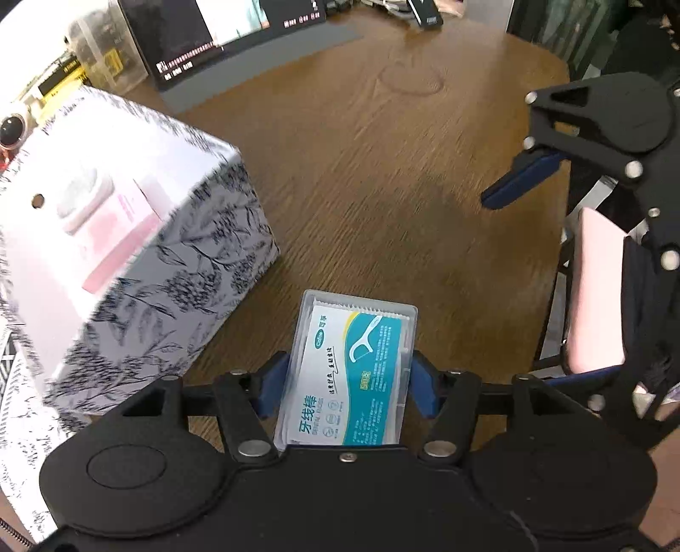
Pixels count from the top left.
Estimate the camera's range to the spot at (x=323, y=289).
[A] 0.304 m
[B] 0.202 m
[B]
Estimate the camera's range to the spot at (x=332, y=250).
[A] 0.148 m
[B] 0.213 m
[B]
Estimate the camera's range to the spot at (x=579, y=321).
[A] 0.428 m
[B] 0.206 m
[A]
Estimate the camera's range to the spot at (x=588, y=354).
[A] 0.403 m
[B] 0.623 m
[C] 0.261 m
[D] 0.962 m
[A]
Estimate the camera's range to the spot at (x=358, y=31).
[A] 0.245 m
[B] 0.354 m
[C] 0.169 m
[B]
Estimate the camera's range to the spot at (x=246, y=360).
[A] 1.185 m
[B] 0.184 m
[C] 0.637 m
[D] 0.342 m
[B]
